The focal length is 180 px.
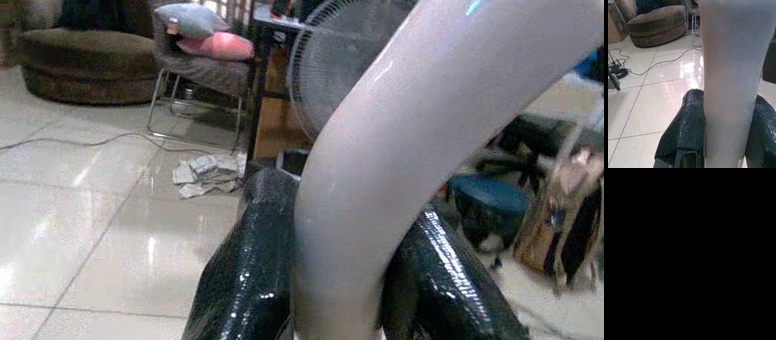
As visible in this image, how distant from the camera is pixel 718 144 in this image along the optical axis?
0.072 metres

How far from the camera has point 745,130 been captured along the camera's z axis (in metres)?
0.071

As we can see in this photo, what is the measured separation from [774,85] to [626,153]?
0.946m

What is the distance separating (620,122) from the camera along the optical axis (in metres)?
1.161

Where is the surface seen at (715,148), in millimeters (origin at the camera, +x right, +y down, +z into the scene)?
(10, 27, 74)

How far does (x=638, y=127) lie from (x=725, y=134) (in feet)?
3.588

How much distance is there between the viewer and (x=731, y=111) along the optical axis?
0.063 metres

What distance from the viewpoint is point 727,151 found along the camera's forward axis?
75 millimetres

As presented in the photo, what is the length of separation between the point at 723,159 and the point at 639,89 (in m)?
1.413

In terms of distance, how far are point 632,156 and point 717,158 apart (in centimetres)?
96.6

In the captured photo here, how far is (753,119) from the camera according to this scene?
0.071 meters

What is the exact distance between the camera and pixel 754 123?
0.069 metres

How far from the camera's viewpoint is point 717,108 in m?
0.064

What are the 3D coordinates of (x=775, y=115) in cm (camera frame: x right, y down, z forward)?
(3.4, 1.3, 6.9)

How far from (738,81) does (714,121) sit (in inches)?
0.75

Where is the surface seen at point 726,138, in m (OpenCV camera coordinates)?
(0.014, 0.022, 0.071)

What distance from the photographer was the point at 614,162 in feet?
3.056

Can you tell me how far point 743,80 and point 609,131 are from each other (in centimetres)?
121.6
